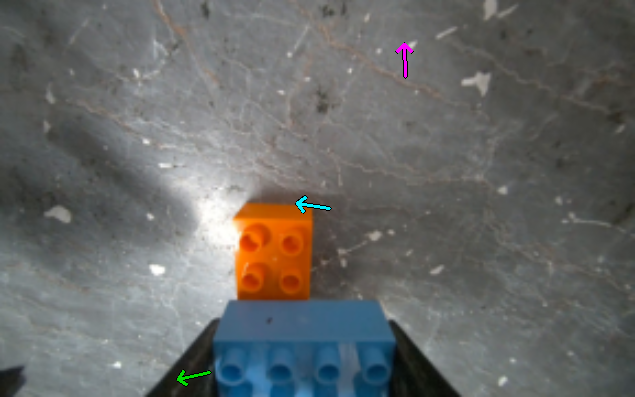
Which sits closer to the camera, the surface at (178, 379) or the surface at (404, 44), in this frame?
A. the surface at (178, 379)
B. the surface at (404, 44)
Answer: A
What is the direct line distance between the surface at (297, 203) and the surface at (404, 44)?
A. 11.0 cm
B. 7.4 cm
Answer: B
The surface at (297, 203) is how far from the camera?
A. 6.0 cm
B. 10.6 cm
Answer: B
